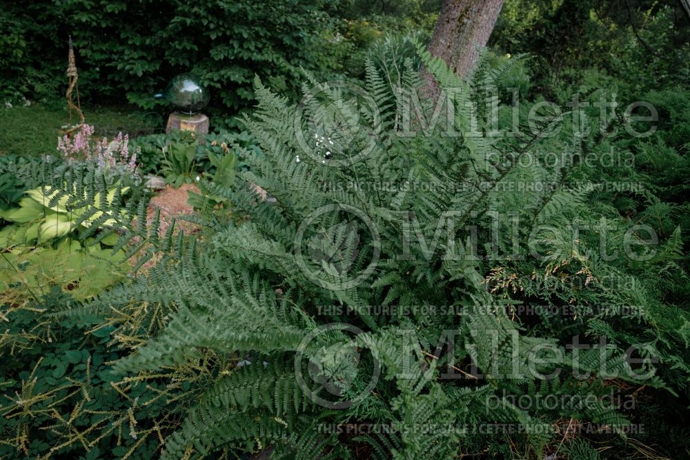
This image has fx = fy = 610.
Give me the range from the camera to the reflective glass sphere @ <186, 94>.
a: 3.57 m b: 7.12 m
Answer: a
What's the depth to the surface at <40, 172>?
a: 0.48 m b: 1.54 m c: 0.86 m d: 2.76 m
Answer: b
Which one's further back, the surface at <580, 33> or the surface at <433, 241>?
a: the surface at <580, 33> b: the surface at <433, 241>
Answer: a
